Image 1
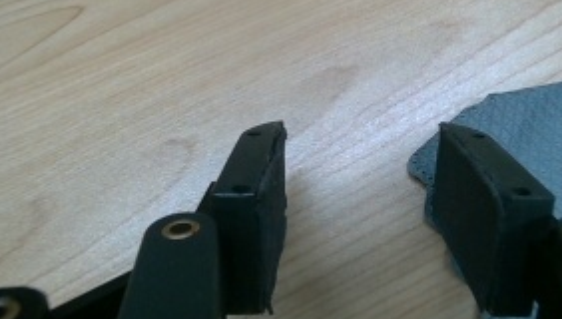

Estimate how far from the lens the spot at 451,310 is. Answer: 10.0 cm
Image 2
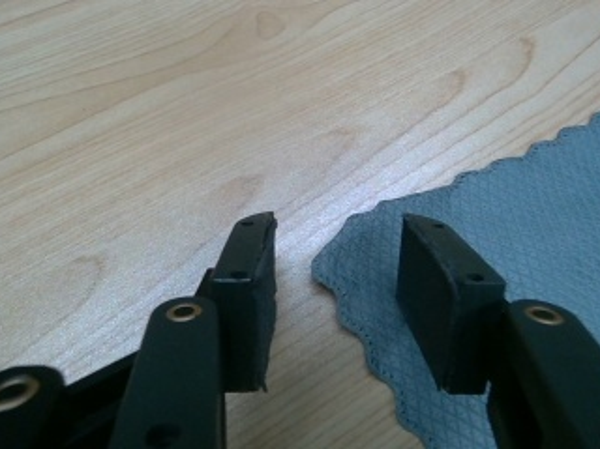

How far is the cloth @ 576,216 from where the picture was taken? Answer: 12.1 cm
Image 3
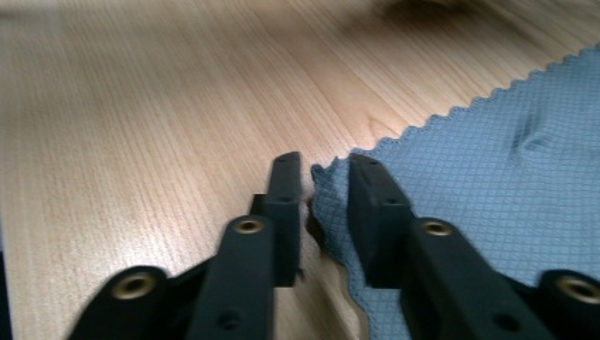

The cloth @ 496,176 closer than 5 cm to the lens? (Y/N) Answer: N
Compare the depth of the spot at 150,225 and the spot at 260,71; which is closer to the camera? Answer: the spot at 150,225
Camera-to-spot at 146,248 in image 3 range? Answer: 10.3 cm
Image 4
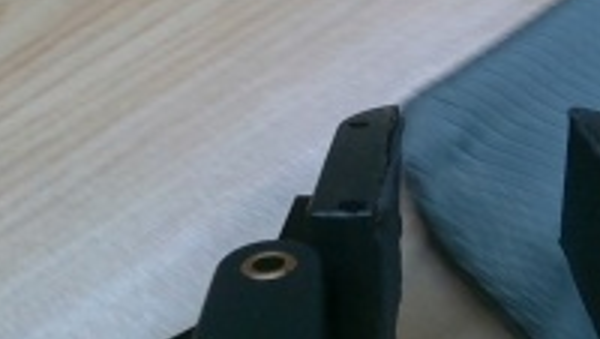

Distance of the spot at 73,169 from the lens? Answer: 13.3 cm
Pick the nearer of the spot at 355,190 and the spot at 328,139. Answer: the spot at 355,190
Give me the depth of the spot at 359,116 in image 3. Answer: 13.6 cm
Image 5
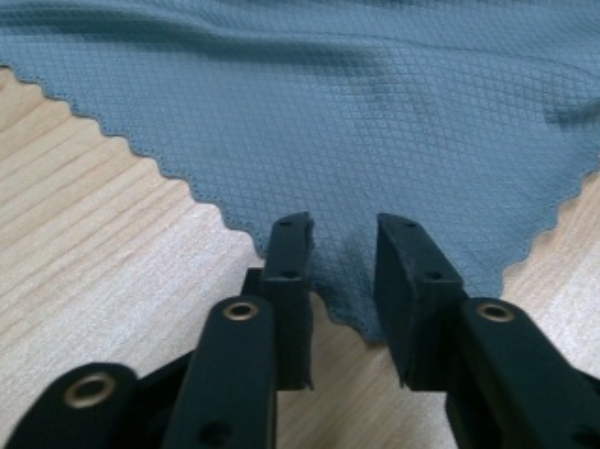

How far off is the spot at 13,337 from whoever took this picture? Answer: 10.6 cm
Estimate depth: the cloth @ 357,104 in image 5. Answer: 12.3 cm
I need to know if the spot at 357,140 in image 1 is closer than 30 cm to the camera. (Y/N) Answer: Y
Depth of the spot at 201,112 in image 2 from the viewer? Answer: 13.5 cm
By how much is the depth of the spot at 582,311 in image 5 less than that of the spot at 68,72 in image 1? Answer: 2.9 cm
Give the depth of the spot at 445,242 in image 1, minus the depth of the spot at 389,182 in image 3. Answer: 2.1 cm
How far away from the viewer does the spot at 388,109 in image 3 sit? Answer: 13.9 cm
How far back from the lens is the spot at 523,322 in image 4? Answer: 11.0 cm
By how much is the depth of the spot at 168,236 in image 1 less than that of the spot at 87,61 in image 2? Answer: 7.6 cm
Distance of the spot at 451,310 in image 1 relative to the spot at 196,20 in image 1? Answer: 11.0 cm
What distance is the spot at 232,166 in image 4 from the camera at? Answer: 13.0 cm
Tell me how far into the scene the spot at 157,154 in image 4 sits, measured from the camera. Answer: 13.2 cm
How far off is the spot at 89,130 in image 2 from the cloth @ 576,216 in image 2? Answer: 15.5 cm
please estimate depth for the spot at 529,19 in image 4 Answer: 13.6 cm
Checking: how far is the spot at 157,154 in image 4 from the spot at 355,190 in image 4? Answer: 6.7 cm
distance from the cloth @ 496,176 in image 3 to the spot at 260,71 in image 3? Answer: 11.2 cm
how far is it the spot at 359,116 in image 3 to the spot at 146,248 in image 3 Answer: 9.9 cm
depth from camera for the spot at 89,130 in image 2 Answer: 13.2 cm
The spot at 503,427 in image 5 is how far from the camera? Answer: 5.2 cm
